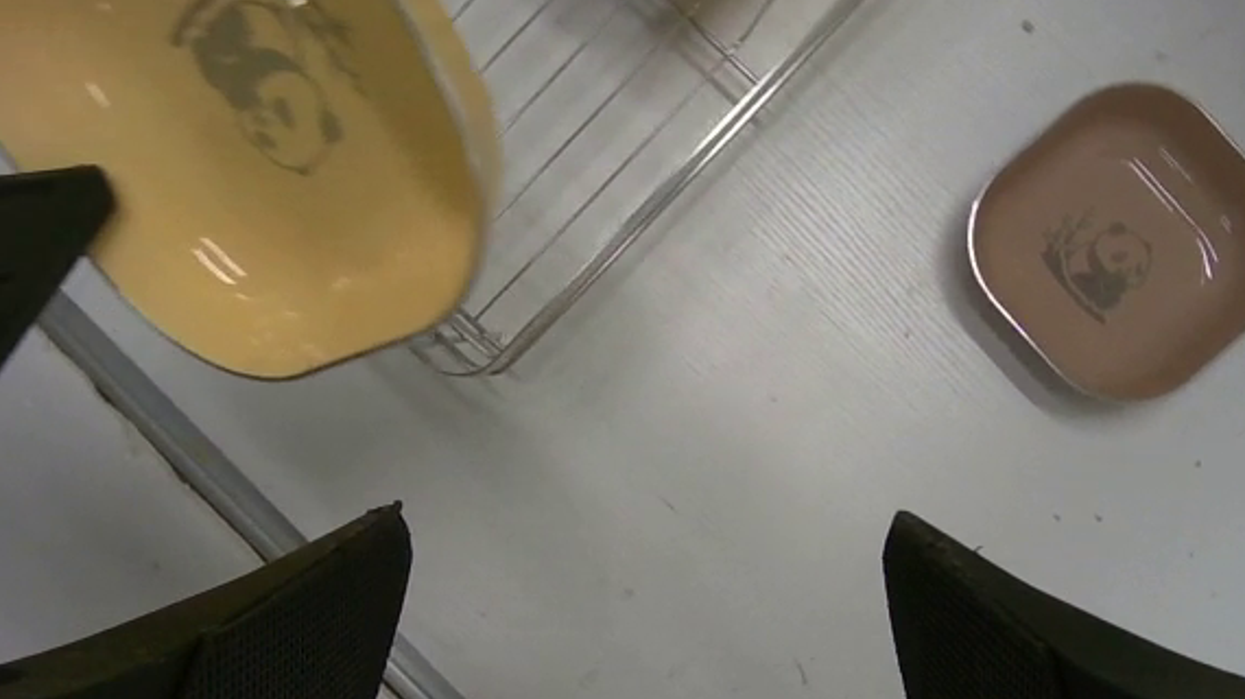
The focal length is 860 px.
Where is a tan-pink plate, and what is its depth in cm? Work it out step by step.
Location: (1132, 243)
Endpoints: (1025, 337), (1236, 149)
Span in pixels = √((1236 - 1025)² + (337 - 149)²) = 283 px
True span ≈ 13.8 cm
Depth = focal length × true span / span in pixels = 860 × 13.8 / 283 = 41.9 cm
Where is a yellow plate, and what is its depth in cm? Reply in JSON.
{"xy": [254, 57], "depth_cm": 22.5}
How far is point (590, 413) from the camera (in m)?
0.47
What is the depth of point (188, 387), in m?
0.48
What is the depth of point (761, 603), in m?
0.47
